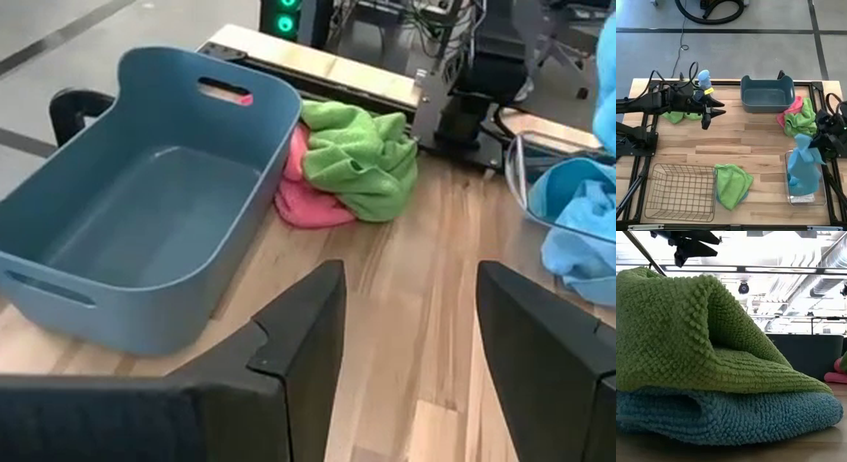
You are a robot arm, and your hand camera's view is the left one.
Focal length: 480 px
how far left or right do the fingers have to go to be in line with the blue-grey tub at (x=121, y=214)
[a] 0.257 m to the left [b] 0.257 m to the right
a
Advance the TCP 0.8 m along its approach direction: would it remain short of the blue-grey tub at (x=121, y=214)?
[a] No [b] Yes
a
